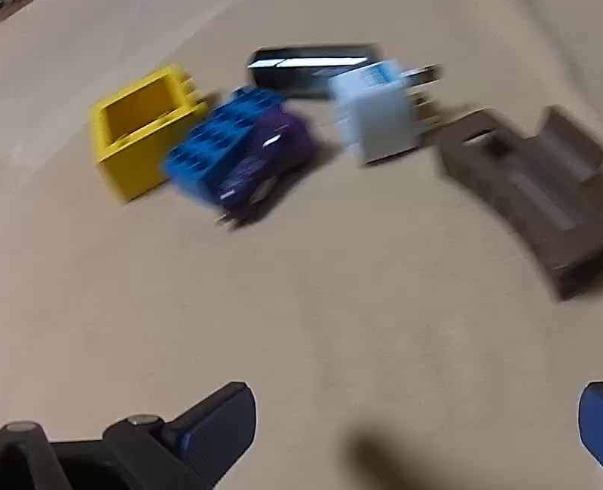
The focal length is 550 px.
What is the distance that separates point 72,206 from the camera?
313 millimetres

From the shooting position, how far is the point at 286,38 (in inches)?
14.54

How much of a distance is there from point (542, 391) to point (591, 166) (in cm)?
8.7

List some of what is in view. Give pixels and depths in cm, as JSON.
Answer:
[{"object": "black stick", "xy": [311, 65], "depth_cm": 28.7}, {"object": "blue studded brick", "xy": [219, 145], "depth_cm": 26.7}, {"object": "brown hair clip", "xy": [540, 196], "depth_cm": 19.6}, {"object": "white adapter", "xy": [378, 113], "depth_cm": 24.4}, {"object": "purple plug", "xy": [268, 158], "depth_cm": 25.5}, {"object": "yellow hollow block", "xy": [142, 137], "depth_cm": 27.9}]

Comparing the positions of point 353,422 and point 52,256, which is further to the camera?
point 52,256

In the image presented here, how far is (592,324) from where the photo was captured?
0.187 m

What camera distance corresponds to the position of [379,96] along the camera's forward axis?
0.239m

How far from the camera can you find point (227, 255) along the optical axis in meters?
0.250

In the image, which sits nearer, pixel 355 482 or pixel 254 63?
pixel 355 482

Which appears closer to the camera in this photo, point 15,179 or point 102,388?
point 102,388

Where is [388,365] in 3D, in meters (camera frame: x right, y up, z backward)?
(0.031, -0.044, -0.199)

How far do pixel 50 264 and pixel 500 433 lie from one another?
0.792 feet

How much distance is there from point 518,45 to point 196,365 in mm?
246

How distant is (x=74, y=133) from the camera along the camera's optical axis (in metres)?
0.369

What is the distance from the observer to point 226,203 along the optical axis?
251 millimetres

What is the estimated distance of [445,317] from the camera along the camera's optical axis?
20.4 cm

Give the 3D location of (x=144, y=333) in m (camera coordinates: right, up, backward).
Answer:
(-0.070, -0.038, -0.239)

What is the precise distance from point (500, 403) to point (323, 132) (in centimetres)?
16.4
